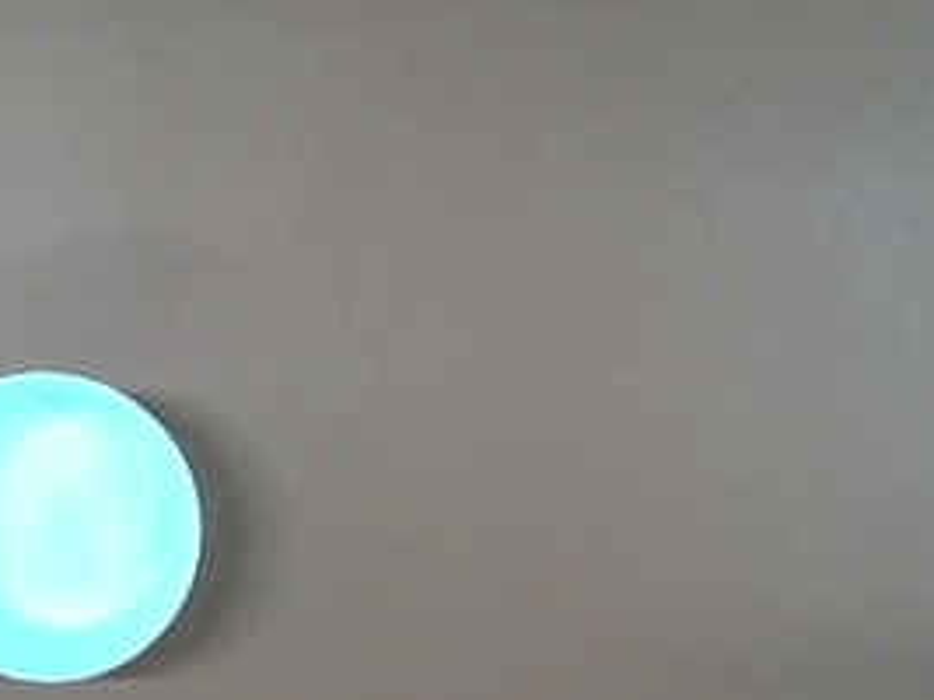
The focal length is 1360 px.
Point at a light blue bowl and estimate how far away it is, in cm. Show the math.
Location: (43, 495)
Opposite edges: (47, 376), (47, 680)
Size in pixels = 680 - 376 = 304 px
Actual size ≈ 12.1 cm
Depth = focal length × actual size / size in pixels = 1360 × 12.1 / 304 = 54.1 cm
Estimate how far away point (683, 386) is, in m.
0.551
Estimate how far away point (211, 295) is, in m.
0.554
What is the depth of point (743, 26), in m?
0.538
